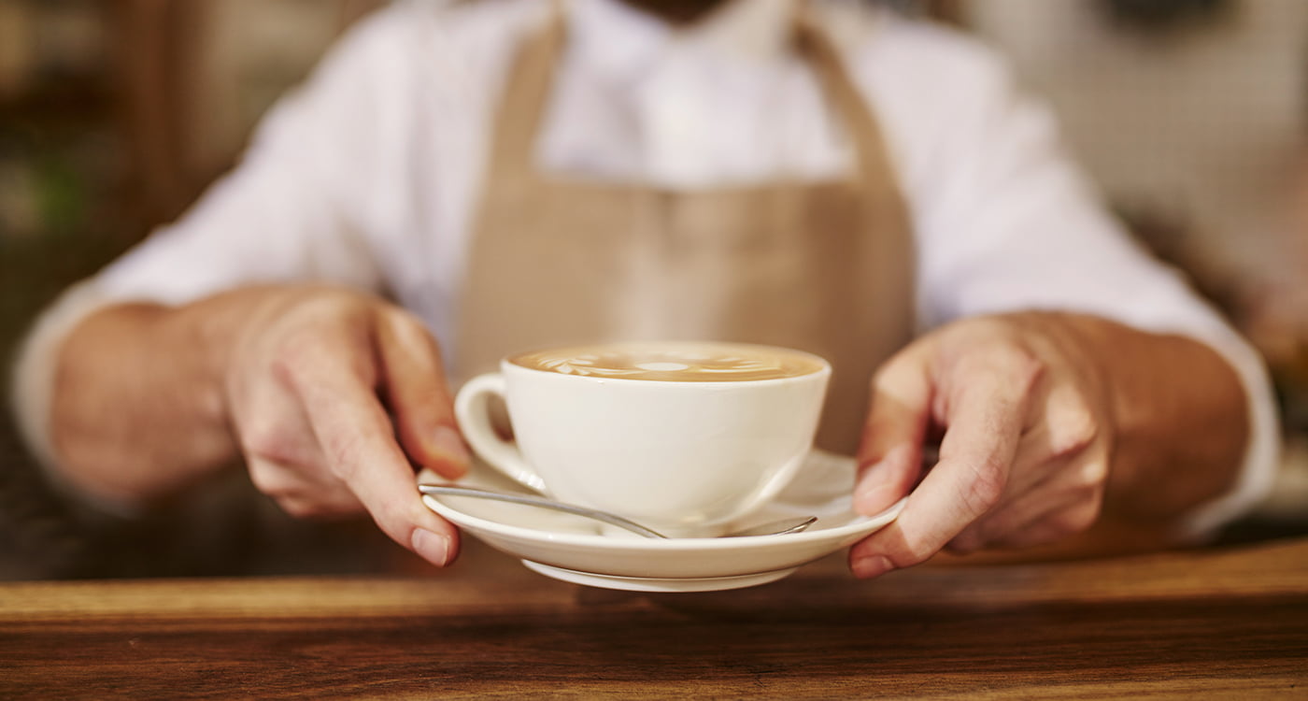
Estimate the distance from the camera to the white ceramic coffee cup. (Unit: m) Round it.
0.40 m
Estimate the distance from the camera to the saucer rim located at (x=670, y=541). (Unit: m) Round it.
0.37 m
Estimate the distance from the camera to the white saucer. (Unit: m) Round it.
0.36 m
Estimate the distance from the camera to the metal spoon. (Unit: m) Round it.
0.41 m
